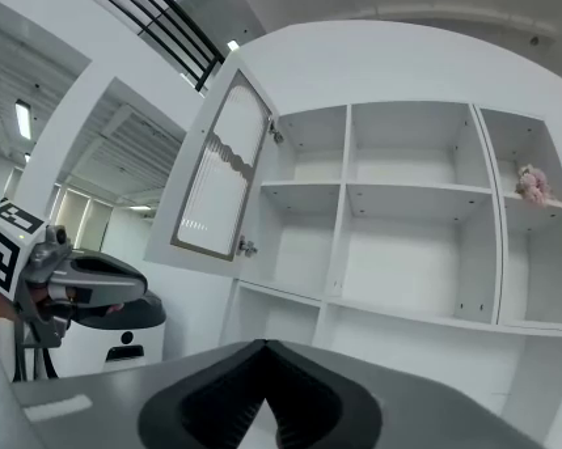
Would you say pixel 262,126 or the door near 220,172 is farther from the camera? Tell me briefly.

Pixel 262,126 is the more distant one.

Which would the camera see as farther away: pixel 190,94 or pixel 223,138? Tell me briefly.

The more distant is pixel 190,94.

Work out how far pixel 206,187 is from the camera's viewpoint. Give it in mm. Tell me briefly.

Depth: 463 mm.

